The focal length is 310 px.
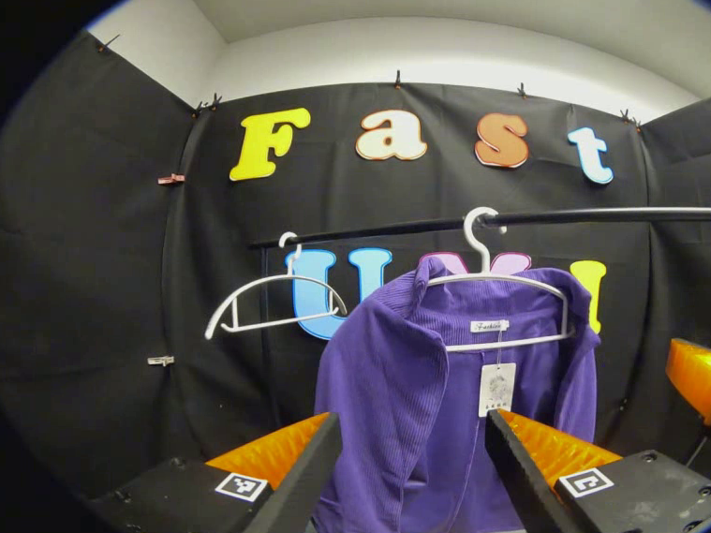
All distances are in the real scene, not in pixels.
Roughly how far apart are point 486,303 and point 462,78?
112.7 centimetres

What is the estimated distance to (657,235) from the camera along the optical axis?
0.683 metres

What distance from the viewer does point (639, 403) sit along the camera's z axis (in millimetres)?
654

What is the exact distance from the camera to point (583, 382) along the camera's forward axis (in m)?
0.313

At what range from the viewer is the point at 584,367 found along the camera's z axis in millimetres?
309

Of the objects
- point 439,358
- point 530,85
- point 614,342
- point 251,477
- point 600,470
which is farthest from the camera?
point 530,85

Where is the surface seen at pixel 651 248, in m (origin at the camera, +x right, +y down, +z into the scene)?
(1.095, -0.090, 0.712)

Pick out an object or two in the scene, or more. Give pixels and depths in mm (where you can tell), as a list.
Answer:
- purple shirt (429, 401): 301 mm
- white hanger (509, 293)

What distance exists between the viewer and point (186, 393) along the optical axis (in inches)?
37.46

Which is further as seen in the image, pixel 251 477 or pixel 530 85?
pixel 530 85

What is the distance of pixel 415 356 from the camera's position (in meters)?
0.304

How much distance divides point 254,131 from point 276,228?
0.461m

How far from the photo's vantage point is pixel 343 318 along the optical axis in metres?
0.908

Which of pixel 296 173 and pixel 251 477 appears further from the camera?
pixel 296 173

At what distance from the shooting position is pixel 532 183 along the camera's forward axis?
839 millimetres

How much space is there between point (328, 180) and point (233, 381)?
2.833 ft

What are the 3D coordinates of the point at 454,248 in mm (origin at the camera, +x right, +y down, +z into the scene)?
(297, -62, 863)

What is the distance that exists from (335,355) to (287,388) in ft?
2.308
